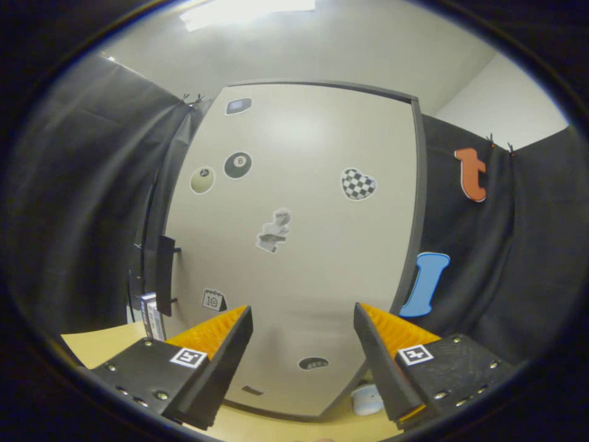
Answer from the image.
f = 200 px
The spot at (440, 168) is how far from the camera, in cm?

56.1

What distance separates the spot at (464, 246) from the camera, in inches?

20.7

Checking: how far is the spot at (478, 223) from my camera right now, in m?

0.505

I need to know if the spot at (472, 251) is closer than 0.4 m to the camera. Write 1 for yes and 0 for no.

0

